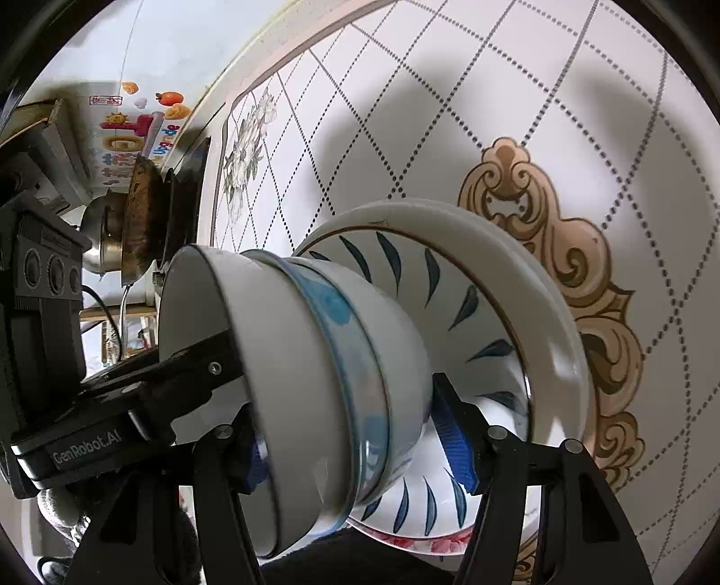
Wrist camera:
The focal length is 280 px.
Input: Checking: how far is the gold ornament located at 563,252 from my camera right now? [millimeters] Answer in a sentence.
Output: The depth of the gold ornament located at 563,252 is 102 mm.
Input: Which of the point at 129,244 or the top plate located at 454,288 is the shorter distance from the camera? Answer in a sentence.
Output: Comparing how far the point at 129,244 and the top plate located at 454,288 are from the camera, the nearer is the top plate located at 454,288.
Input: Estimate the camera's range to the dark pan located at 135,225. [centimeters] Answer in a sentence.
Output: The distance from the camera to the dark pan located at 135,225 is 37.3 cm.
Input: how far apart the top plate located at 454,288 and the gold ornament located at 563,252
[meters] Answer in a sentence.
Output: The top plate located at 454,288 and the gold ornament located at 563,252 are 0.059 m apart.
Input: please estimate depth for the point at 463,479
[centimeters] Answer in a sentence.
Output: The point at 463,479 appears at a camera distance of 6.9 cm.
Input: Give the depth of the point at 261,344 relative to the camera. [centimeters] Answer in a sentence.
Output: Relative to the camera, the point at 261,344 sits at a depth of 6.3 cm.
